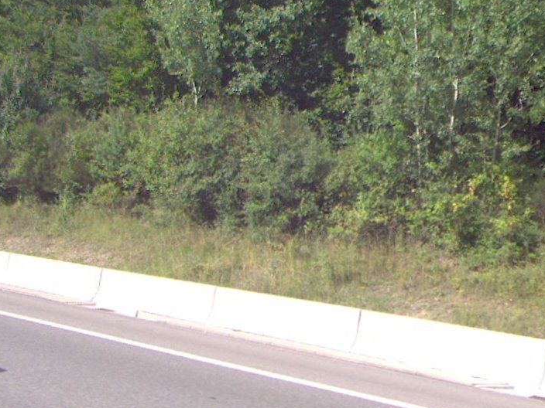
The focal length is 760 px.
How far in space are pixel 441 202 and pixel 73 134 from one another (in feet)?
50.6

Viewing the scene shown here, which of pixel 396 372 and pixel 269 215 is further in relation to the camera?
pixel 269 215

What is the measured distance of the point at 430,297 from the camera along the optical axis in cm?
1779

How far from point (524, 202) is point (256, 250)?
7534 millimetres

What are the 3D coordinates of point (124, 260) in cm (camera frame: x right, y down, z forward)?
(-446, 168, 2376)

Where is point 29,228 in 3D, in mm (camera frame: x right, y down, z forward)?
(-8583, 876, 28169)

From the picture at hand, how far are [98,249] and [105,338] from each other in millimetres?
13333

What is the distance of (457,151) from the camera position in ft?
61.0

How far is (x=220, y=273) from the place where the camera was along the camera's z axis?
21.5 metres

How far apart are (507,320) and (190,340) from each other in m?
6.99

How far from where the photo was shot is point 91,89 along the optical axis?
4691 centimetres

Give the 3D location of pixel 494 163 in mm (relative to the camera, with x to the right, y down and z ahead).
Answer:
(5578, -983, 18872)

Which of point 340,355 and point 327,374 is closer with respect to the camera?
point 327,374

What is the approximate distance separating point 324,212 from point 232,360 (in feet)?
34.0

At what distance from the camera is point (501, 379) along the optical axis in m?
11.9

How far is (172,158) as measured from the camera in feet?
82.7

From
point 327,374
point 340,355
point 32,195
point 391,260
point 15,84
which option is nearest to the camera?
point 327,374

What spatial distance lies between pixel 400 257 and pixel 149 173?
1029 cm

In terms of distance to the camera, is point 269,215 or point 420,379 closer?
point 420,379

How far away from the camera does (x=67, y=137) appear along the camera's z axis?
94.9 ft

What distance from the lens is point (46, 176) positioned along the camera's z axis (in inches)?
1135

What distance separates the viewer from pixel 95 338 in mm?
12039

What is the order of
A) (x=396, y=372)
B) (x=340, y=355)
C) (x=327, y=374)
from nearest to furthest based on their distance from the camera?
(x=327, y=374) → (x=396, y=372) → (x=340, y=355)
